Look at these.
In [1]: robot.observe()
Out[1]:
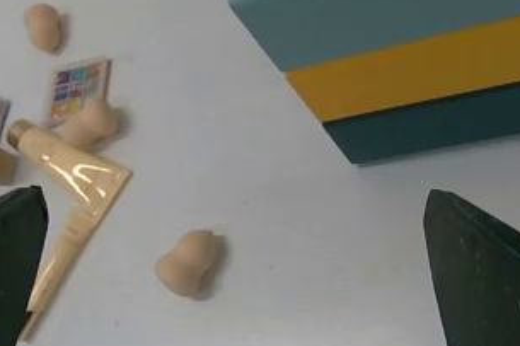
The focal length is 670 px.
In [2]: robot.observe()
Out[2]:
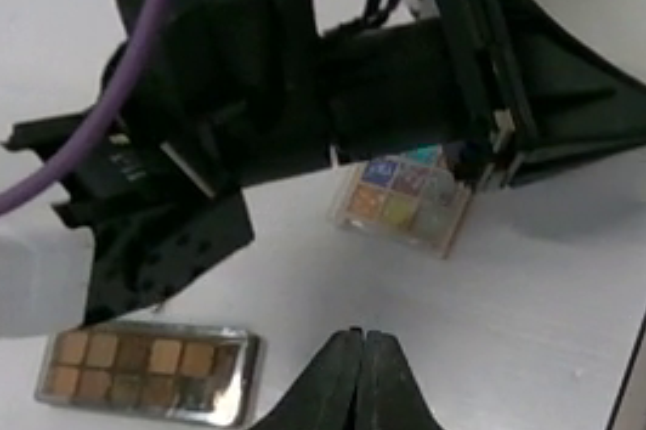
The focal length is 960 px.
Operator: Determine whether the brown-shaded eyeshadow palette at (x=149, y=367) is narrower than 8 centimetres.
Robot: Yes
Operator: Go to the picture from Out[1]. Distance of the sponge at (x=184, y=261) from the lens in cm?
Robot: The sponge at (x=184, y=261) lies at roughly 53.4 centimetres from the camera.
